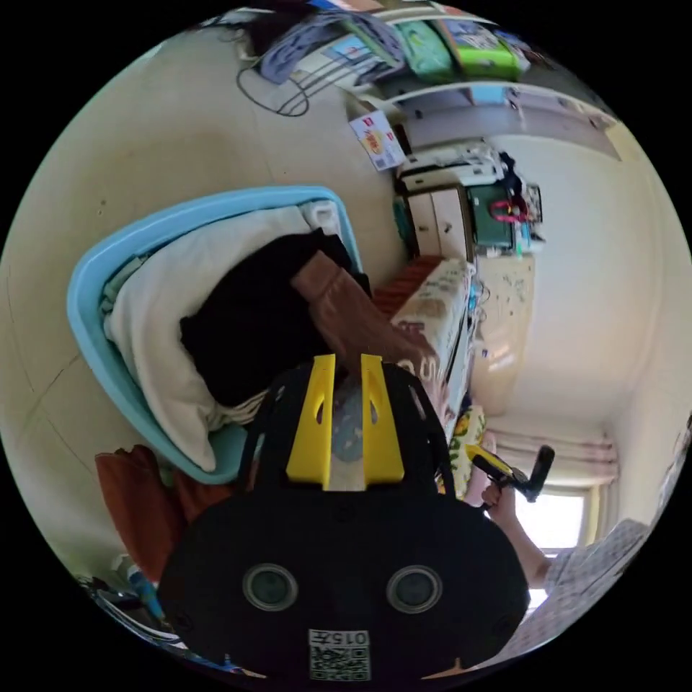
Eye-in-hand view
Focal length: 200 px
ok so the surface at (267, 222) and the surface at (194, 386), which one is further away from the camera in this shot The surface at (267, 222).
how much behind the surface at (305, 452) is the surface at (221, 275)
Use inches. Roughly is fine. The surface at (221, 275) sits 6in further back.
What's the camera's distance to the surface at (214, 281) (inches)? Roughly is fine. Its depth is about 8in.
Q: distance between the surface at (267, 222) and the surface at (184, 448) (inches)? Roughly is fine. Around 13in.
How far is the surface at (184, 448) from me, looking through this camera (inches)? Roughly is fine. Around 7in.
How far off is the surface at (199, 378) from whoever took this picture (inches)? Roughly is fine. About 8in.
How much distance lies between the surface at (199, 378) and the surface at (214, 281), point to point (inches)? Roughly is fine. It comes to 5in.
